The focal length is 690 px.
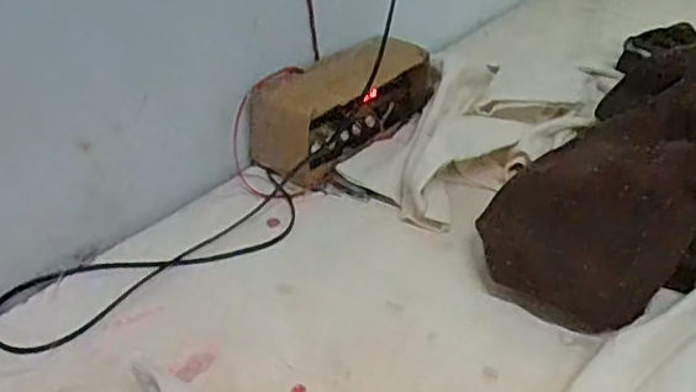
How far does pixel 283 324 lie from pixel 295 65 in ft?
0.886

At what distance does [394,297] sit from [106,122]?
0.833 ft

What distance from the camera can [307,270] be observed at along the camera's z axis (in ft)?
1.745

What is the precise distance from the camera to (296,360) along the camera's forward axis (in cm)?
45.7

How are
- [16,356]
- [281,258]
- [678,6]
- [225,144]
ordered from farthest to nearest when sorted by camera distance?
[678,6] → [225,144] → [281,258] → [16,356]

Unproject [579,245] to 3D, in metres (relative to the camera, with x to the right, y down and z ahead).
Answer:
(0.160, 0.035, 0.478)

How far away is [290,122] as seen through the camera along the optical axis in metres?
0.626

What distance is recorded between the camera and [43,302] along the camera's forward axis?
0.495m

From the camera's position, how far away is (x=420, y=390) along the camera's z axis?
1.440 feet

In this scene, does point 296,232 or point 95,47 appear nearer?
point 95,47

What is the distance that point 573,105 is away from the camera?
25.49 inches

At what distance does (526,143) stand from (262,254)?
250mm

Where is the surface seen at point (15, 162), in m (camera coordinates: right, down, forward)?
(-0.226, -0.023, 0.469)

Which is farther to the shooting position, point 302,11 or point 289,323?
point 302,11

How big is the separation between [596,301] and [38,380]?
369 millimetres

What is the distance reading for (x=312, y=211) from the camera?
59.3cm

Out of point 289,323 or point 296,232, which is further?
point 296,232

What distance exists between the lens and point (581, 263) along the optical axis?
1.553 feet

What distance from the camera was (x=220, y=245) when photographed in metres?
0.551

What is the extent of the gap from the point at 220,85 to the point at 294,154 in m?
0.089

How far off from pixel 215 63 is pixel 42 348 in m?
0.264

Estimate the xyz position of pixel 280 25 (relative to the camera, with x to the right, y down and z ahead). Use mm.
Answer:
(-61, -155, 625)

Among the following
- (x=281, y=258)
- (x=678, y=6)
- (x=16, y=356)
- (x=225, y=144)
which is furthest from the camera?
(x=678, y=6)
